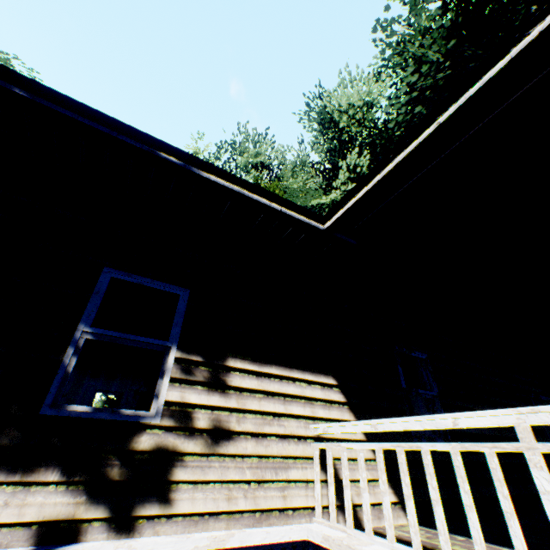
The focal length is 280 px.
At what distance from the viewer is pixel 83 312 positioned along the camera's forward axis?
9.83 ft

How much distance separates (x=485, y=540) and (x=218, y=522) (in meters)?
2.99

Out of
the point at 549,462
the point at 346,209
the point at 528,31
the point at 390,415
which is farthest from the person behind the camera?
the point at 549,462

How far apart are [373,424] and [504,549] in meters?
1.82

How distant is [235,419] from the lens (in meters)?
3.27

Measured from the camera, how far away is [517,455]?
5707mm

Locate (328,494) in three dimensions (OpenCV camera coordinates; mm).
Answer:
(611, 2497, 3127)

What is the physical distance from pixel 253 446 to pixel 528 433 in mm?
2585

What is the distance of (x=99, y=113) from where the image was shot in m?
2.67

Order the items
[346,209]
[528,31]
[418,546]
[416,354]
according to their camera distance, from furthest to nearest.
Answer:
[416,354] → [346,209] → [418,546] → [528,31]

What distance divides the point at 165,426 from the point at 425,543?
3.01 metres

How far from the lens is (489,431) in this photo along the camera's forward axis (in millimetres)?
5590

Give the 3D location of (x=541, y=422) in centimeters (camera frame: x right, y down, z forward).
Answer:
(173, 96, 178)

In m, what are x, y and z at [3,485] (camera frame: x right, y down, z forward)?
(-2.15, 1.67, 2.18)

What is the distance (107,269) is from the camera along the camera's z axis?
3.31 meters

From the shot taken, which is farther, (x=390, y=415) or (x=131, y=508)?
(x=390, y=415)

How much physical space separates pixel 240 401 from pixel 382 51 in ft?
48.4

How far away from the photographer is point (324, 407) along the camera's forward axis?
394 cm

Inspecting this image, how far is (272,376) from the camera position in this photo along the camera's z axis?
3762 mm

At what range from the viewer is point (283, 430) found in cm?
350

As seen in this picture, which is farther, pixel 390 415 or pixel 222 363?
pixel 390 415

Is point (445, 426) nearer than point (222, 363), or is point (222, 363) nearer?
point (445, 426)

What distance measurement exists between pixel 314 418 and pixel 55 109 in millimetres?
4530
